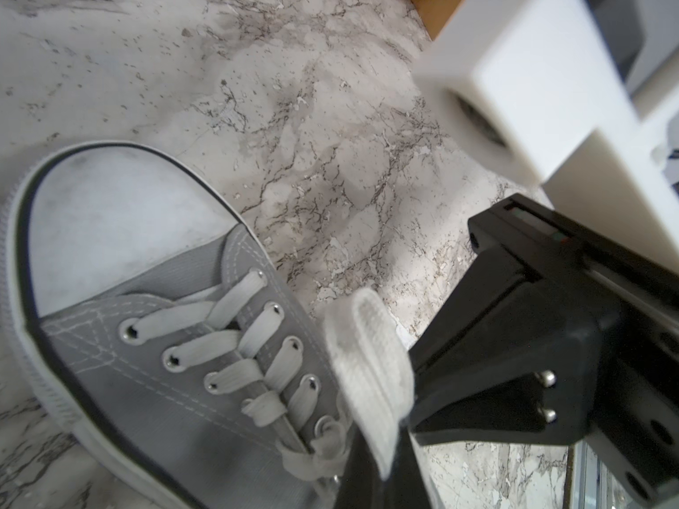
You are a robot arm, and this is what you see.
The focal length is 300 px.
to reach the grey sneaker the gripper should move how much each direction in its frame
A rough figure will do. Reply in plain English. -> Approximately 8 cm left, 2 cm up and 2 cm forward.
